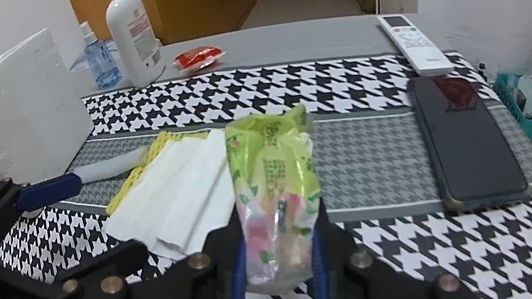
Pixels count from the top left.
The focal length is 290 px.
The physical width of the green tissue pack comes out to 3.2 centimetres.
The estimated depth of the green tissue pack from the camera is 11.0 centimetres.
